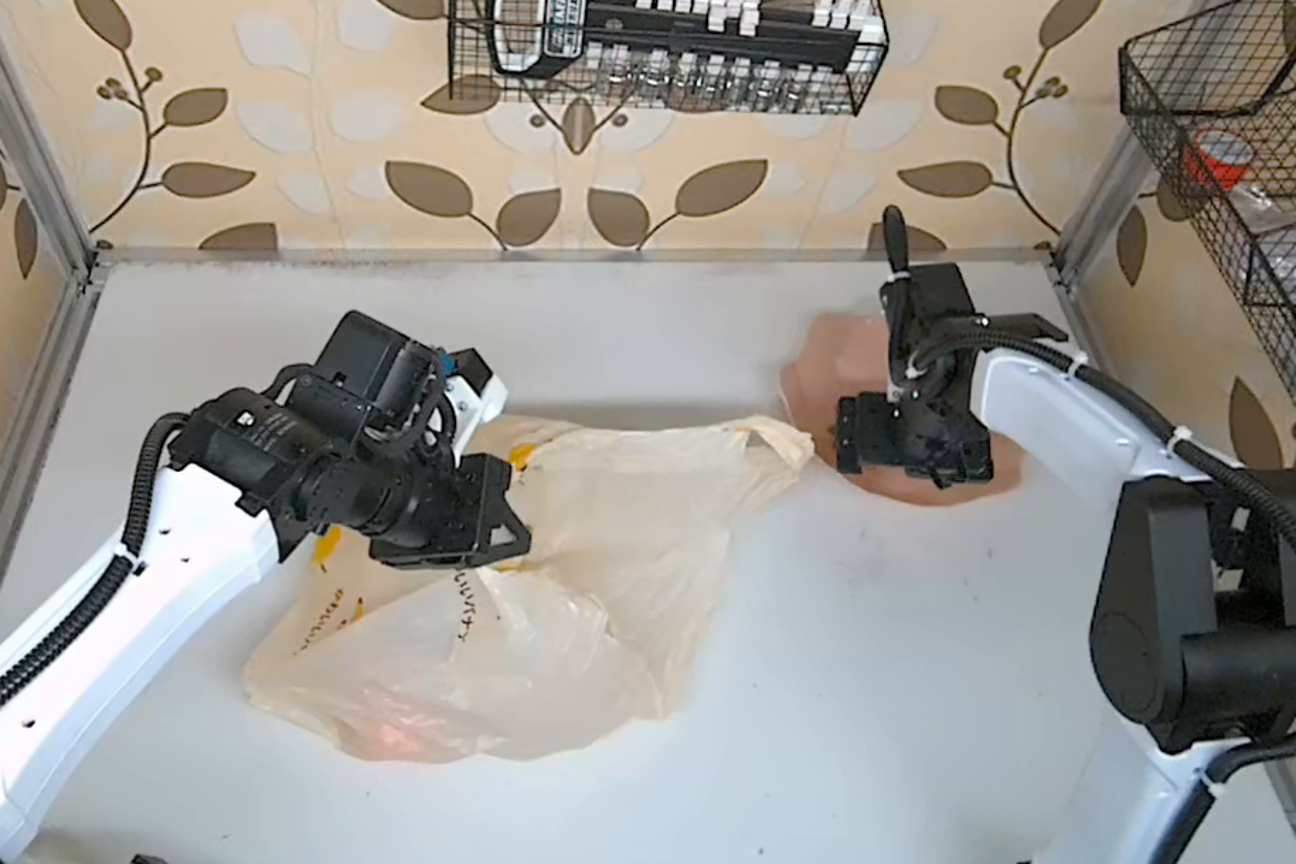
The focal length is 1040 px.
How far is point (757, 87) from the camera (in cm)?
89.2
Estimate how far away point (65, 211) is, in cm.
120.3
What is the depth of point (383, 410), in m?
0.605
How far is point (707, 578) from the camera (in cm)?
92.7
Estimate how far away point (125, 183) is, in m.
1.197
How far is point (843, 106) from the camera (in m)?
0.908
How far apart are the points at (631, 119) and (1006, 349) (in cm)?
54.8
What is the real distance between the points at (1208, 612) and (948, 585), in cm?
45.6
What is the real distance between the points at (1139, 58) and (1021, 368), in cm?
37.9
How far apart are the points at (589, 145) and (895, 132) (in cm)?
32.9
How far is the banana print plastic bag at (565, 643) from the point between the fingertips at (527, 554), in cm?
6.7
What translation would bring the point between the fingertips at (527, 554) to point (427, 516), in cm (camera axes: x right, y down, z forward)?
-6.4, -4.1, -9.7
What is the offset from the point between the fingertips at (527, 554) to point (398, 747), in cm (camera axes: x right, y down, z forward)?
-9.9, 16.2, 6.9
